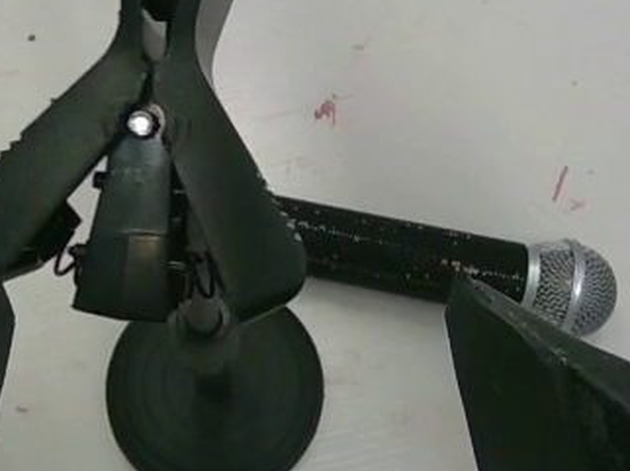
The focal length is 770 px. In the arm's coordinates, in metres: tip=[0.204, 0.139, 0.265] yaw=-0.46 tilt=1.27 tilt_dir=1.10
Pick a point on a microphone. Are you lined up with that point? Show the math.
Microphone: at (560, 280)
Spot straight below the gripper: (228, 302)
Error right in the image ≈ 0.159 m
Error up in the image ≈ 0.070 m
Image right, in the arm's axes = (cos(yaw), sin(yaw)) = (cos(-0.46), sin(-0.46)) = (0.896, -0.444)
Image up, in the arm's axes = (-sin(yaw), cos(yaw)) = (0.444, 0.896)
Move = error right * image right + error up * image up = 0.159 * (0.896, -0.444) + 0.070 * (0.444, 0.896) = (0.174, -0.008) m
New position = tip + move = (0.204, 0.139) + (0.174, -0.008) = (0.378, 0.131) m
Length of the move = sqrt(0.174^2 + (-0.008)^2) = 0.174 m
Lined up (within 0.02 m)? 0.174 >= 0.02, so no
